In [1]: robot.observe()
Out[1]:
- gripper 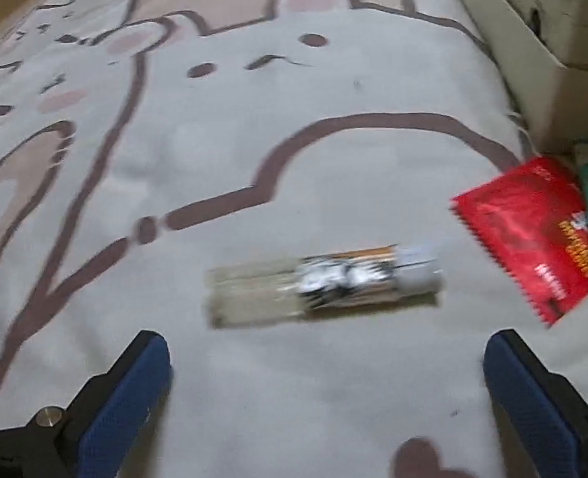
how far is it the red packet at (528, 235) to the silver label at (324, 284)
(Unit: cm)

7.9

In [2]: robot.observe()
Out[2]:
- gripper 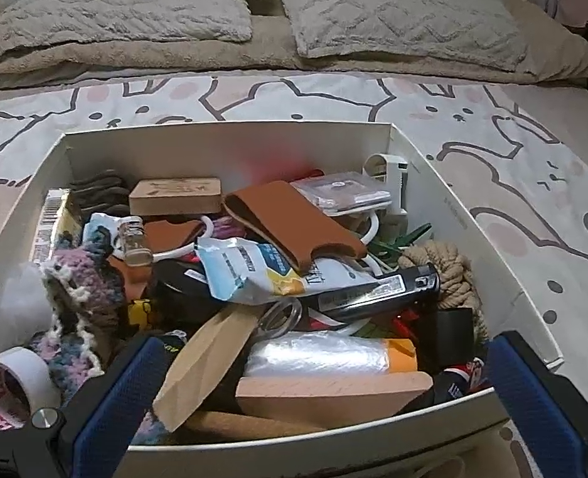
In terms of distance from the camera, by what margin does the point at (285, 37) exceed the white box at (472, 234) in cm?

54.0

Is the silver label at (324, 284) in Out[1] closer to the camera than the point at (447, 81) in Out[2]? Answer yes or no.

Yes

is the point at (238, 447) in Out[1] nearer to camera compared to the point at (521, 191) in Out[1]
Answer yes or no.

Yes

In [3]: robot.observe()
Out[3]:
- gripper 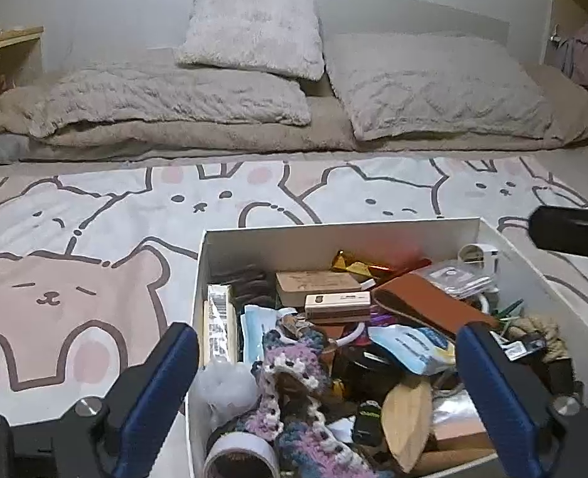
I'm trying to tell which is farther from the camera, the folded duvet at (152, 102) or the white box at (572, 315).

folded duvet

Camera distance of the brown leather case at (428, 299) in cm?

30.8

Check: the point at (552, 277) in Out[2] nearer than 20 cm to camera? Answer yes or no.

No

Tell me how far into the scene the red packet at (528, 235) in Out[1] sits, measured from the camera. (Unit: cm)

12.5

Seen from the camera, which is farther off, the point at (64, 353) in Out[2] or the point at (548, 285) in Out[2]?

point at (548, 285) in Out[2]

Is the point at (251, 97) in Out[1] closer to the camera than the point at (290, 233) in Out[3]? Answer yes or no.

Yes

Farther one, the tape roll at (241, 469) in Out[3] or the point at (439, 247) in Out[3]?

point at (439, 247) in Out[3]

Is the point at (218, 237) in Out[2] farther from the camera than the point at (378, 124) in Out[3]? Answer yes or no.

No

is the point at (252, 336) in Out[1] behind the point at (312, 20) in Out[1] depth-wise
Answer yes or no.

No

